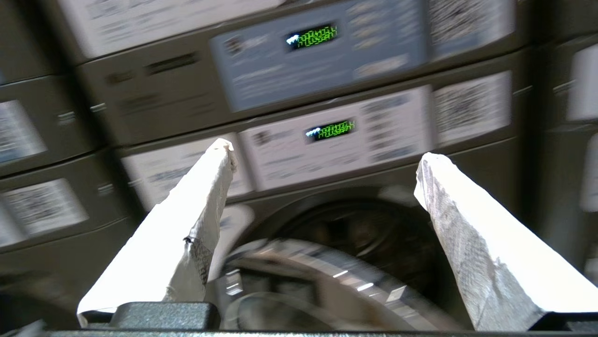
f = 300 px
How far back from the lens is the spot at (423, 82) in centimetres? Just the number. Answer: 42.7
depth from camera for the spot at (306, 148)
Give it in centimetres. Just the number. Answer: 45.9
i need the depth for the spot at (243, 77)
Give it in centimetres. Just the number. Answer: 41.2
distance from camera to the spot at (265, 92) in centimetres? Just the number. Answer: 42.2
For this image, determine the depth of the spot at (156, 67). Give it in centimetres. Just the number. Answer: 40.5
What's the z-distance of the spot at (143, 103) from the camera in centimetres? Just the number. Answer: 42.9
